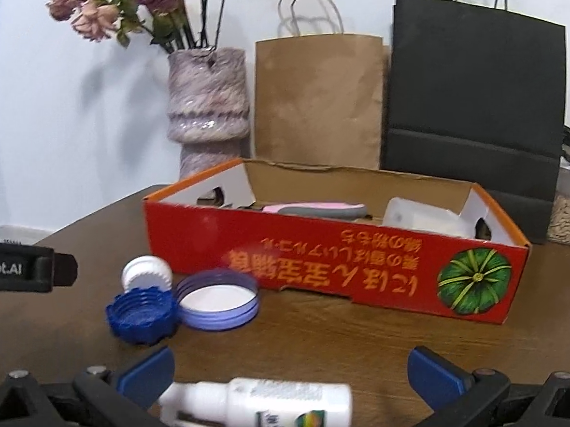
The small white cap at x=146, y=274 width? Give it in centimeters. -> approx. 2.6 centimeters
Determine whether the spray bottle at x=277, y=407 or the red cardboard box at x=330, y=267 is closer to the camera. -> the spray bottle
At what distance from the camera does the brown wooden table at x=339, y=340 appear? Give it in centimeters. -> approx. 25.0 centimeters
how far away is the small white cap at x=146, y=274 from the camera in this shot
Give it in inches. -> approx. 10.4 inches
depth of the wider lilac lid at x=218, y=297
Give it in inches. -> approx. 11.3 inches
